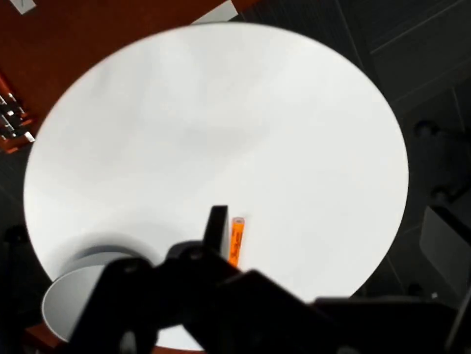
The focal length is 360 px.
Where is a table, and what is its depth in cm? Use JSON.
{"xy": [215, 123], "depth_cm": 50.4}
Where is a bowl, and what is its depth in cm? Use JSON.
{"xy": [70, 295], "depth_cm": 55.5}
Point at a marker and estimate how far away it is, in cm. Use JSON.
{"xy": [237, 241], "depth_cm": 59.7}
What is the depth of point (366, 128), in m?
0.540
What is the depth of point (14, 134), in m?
1.235
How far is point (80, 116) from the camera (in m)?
0.469
